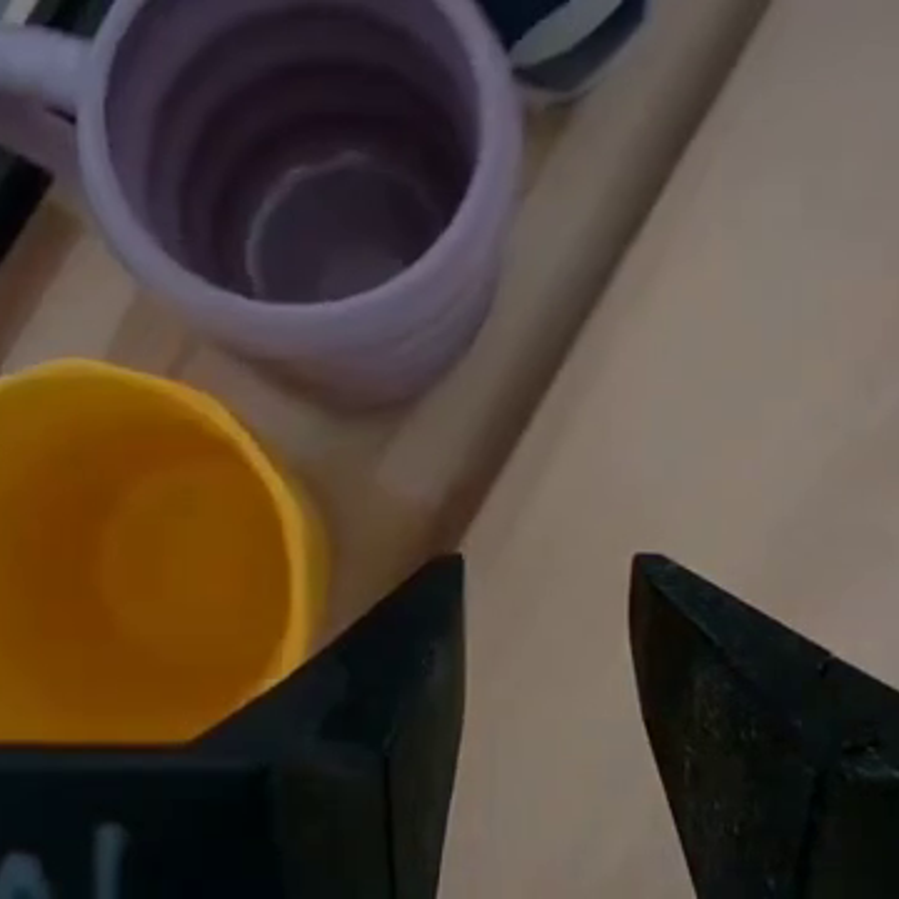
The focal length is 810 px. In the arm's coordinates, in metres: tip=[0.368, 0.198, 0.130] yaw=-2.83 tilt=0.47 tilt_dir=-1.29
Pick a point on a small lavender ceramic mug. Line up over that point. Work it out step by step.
Small lavender ceramic mug: at (278, 136)
Spot straight below the gripper: (524, 579)
Gap right in the image ≈ -0.059 m
Gap up in the image ≈ 0.104 m
Image right, in the arm's axes = (cos(yaw), sin(yaw)) = (cos(-2.83), sin(-2.83)) = (-0.952, -0.307)
Image up, in the arm's axes = (-sin(yaw), cos(yaw)) = (0.307, -0.952)
Move = gap right * image right + gap up * image up = -0.059 * (-0.952, -0.307) + 0.104 * (0.307, -0.952) = (0.088, -0.081) m
New position = tip + move = (0.368, 0.198) + (0.088, -0.081) = (0.456, 0.117) m
Distance to move = sqrt(0.088^2 + (-0.081)^2) = 0.120 m
Already lined up (within 0.02 m)? 0.120 >= 0.02, so no
